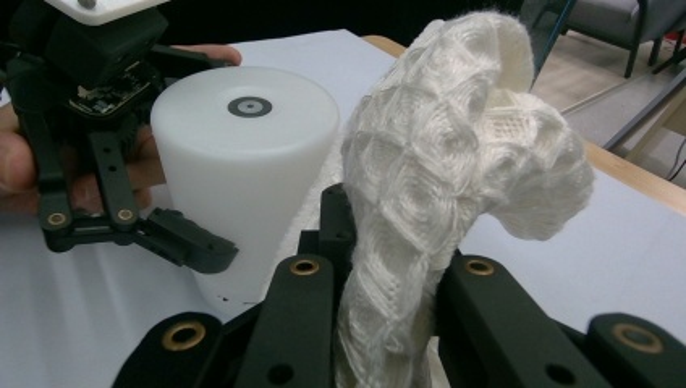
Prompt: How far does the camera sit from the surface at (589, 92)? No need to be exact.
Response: 222 centimeters

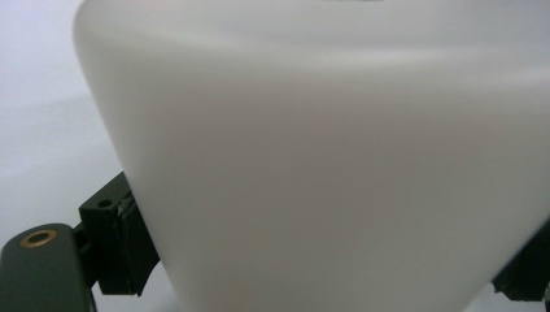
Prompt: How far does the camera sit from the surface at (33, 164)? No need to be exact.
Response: 15 centimeters

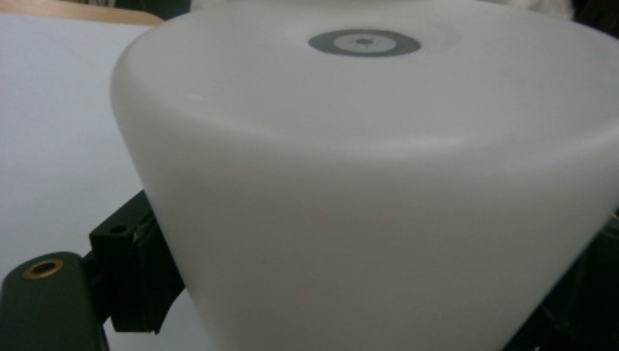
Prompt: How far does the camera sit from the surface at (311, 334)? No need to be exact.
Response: 6 centimeters

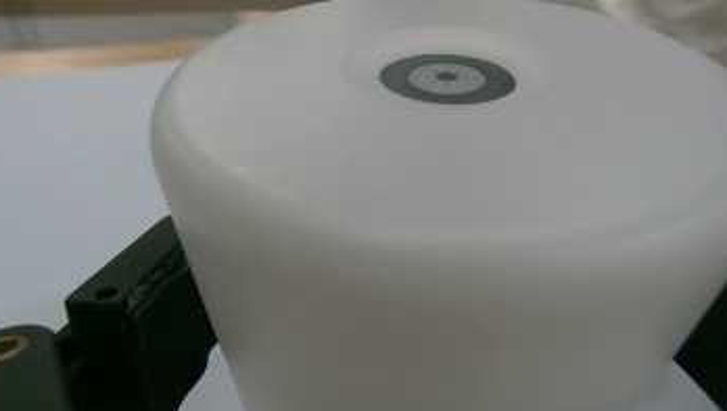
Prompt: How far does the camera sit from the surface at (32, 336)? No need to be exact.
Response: 7 centimeters

